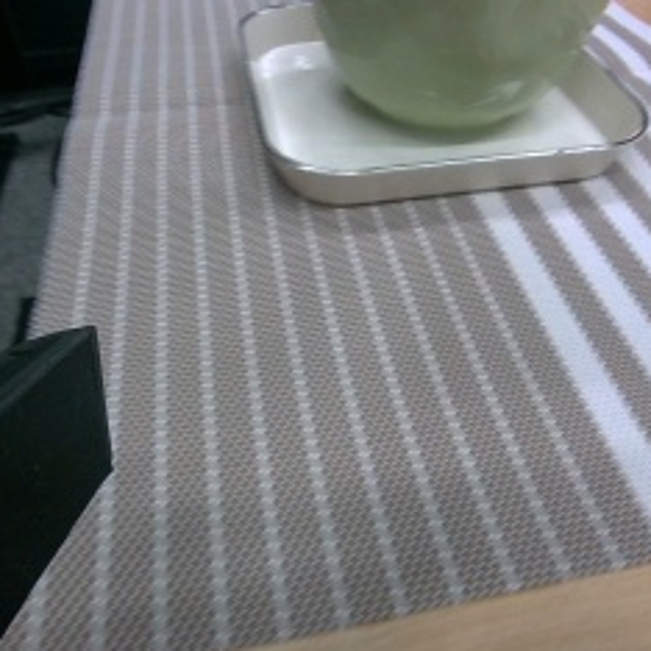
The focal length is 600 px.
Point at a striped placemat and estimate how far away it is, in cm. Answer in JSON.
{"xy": [404, 371], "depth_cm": 17.2}
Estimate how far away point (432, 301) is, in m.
0.191
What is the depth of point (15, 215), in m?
1.182
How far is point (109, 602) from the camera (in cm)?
13.0
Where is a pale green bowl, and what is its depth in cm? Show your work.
Position in the image: (452, 62)
Endpoints: (335, 63), (571, 63)
Apparent size = 571 - 335 = 236 px
Physical size: about 9.1 cm
Distance from the camera = focal length * physical size / apparent size = 600 * 9.1 / 236 = 23.1 cm
